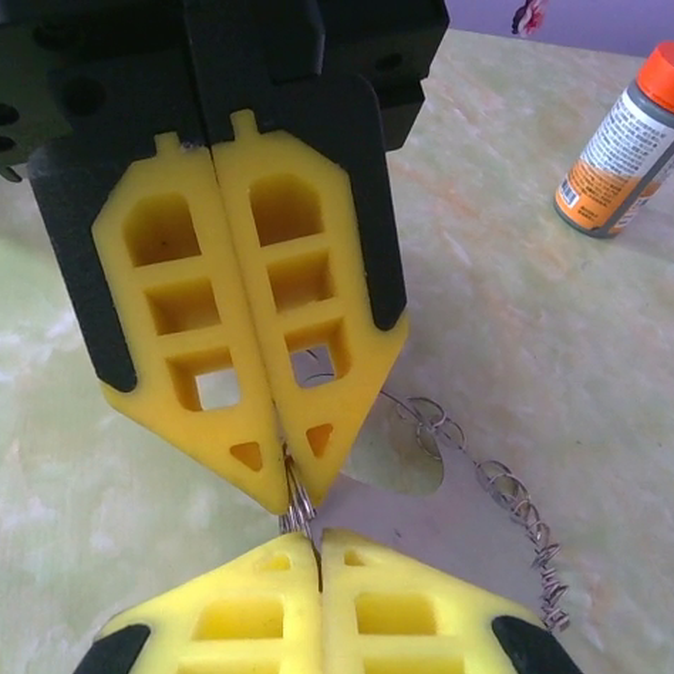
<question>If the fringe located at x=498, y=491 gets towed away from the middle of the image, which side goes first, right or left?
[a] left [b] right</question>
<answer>[b]</answer>
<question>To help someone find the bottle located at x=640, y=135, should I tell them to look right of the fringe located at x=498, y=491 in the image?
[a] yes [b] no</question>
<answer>[a]</answer>
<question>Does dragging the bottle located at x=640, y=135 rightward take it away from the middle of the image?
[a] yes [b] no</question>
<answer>[a]</answer>
